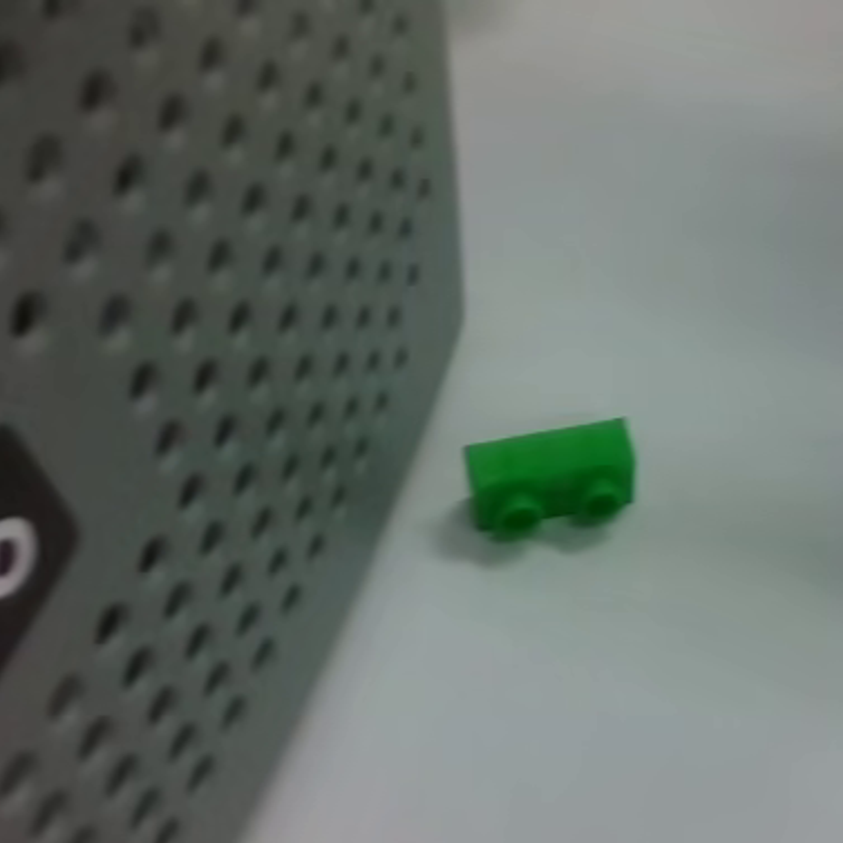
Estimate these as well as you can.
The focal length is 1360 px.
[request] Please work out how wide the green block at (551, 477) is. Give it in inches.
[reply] 0.7
